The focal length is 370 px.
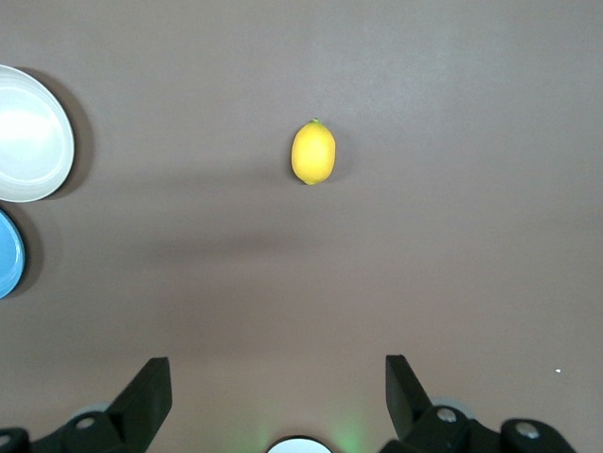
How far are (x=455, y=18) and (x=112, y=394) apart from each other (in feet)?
2.81

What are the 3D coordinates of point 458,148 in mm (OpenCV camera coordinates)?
(239, -119, 554)

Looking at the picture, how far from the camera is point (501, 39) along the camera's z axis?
1.679 ft

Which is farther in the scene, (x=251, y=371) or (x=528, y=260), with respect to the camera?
(x=251, y=371)

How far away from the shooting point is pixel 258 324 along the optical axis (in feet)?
2.11

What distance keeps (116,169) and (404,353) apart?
1.893ft

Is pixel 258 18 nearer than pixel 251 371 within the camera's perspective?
Yes

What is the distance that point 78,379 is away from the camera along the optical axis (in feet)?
2.24

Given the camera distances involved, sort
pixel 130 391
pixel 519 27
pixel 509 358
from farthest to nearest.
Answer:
pixel 509 358 > pixel 519 27 > pixel 130 391

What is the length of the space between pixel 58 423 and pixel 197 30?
765mm

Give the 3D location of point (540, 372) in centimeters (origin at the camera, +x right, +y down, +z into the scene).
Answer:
(43.5, 26.6, 65.5)

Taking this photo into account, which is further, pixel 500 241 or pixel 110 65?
pixel 500 241

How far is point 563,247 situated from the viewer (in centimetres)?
59.1

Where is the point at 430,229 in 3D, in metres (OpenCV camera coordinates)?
(0.208, 0.005, 0.589)

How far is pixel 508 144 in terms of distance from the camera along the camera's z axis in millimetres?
550

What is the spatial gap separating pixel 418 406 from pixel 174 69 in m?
0.56

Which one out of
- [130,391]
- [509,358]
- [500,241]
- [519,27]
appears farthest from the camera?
[509,358]

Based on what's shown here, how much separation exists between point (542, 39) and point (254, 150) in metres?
0.44

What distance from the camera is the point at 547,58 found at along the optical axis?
51.7 centimetres

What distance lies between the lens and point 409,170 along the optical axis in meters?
0.56

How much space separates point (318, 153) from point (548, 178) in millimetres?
365

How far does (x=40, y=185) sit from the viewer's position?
572 mm

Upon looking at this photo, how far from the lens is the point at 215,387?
0.68 metres
